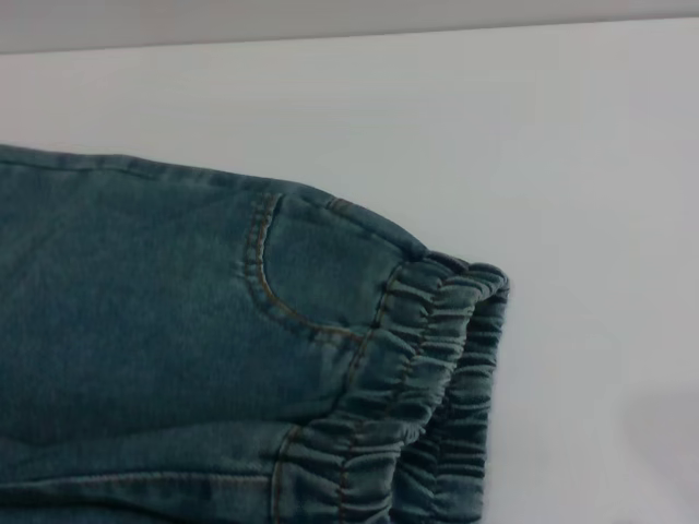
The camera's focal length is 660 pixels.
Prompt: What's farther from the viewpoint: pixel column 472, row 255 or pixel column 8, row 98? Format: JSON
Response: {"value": "pixel column 8, row 98"}

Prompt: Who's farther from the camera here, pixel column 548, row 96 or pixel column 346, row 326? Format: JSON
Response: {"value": "pixel column 548, row 96"}

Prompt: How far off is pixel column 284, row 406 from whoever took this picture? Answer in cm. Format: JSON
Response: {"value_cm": 28.9}

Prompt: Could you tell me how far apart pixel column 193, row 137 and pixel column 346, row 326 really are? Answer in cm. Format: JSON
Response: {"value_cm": 17.6}

